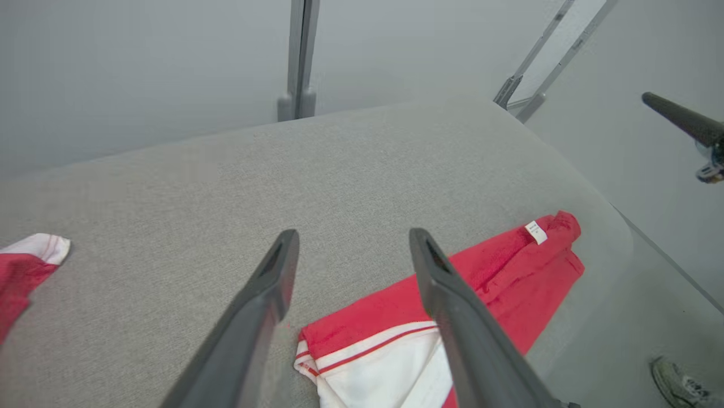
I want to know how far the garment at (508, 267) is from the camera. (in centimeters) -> Approximately 34.8 cm.
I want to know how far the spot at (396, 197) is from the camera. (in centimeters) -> Approximately 38.8 cm.
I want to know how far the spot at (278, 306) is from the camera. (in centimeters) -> Approximately 8.0 cm.
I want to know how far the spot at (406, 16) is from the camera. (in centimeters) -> Approximately 70.8 cm.
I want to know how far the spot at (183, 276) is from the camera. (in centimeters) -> Approximately 27.1 cm.
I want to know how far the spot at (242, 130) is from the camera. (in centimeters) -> Approximately 42.1 cm.
